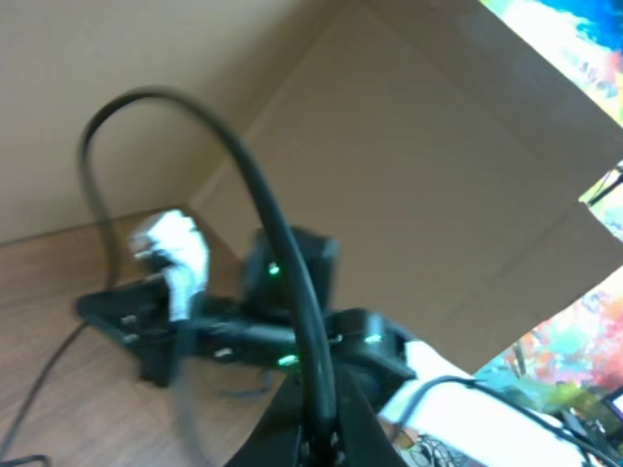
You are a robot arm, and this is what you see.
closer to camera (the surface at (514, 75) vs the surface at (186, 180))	the surface at (514, 75)
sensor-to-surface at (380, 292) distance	38.5in
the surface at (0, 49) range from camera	17.2in
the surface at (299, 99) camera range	37.6in
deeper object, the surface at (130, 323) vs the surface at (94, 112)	the surface at (94, 112)
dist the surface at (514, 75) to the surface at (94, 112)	28.9in
